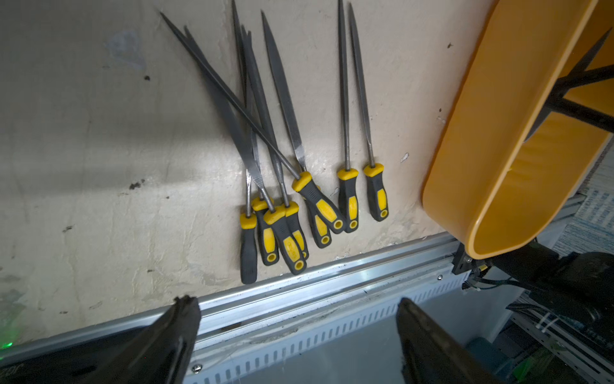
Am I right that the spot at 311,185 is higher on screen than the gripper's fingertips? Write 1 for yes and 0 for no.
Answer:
1.
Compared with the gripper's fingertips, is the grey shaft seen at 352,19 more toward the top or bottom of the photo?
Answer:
The grey shaft seen at 352,19 is nearer the top of the photo than the gripper's fingertips.
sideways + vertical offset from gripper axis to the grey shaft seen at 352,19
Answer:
It's 0.036 metres right and 0.116 metres up in the gripper's frame.
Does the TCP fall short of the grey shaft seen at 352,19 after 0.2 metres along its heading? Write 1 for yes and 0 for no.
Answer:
0
